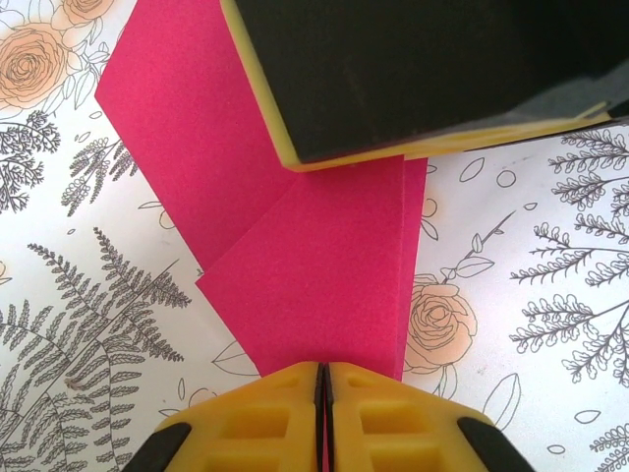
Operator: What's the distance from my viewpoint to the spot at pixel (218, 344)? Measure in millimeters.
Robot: Around 130 millimeters.
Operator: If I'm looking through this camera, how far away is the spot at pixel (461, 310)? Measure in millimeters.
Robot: Around 121 millimeters.
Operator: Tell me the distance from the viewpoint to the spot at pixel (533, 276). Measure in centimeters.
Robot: Around 12.0 centimeters.
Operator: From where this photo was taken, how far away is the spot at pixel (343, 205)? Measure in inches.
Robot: Around 3.9 inches.
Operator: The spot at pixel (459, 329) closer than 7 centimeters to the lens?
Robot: No.
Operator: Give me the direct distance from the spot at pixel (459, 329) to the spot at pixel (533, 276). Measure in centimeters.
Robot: Around 2.9 centimeters.
